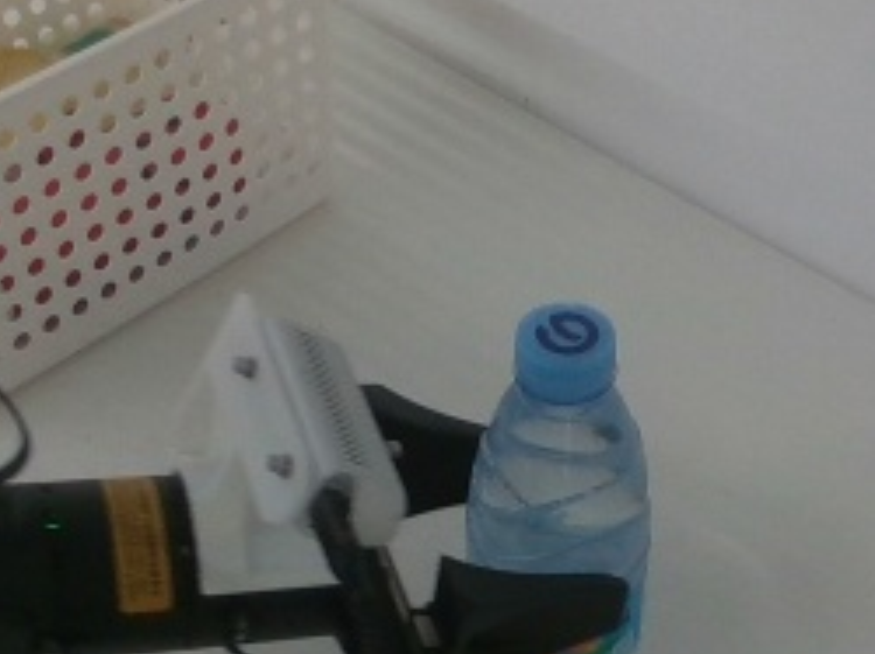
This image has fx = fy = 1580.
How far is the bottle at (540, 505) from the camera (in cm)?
51.2
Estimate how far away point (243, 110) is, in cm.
68.2
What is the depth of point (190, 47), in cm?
63.2
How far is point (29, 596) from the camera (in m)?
0.448
